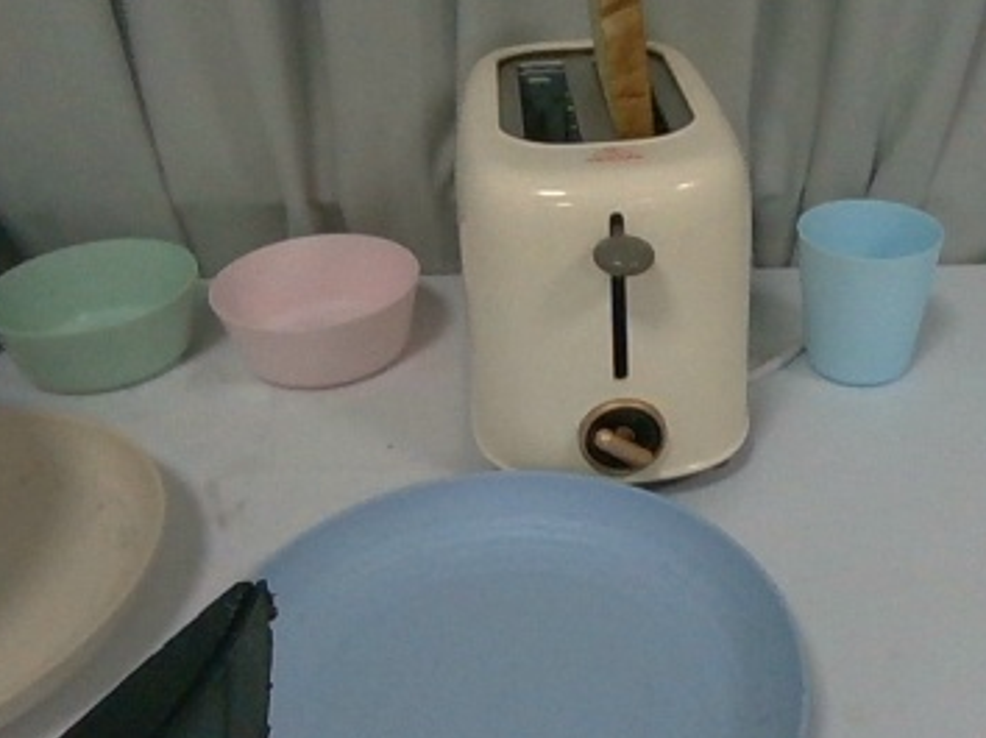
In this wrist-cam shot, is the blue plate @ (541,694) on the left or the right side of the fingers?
It's left for the blue plate @ (541,694).

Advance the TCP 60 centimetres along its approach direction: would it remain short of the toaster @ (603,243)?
No.

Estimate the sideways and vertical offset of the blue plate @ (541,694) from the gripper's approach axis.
It's 27 millimetres left and 256 millimetres down.

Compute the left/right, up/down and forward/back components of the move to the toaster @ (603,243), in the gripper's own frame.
Move 4 millimetres left, 120 millimetres down and 329 millimetres forward.

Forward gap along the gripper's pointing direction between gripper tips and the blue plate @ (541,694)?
219 millimetres forward.

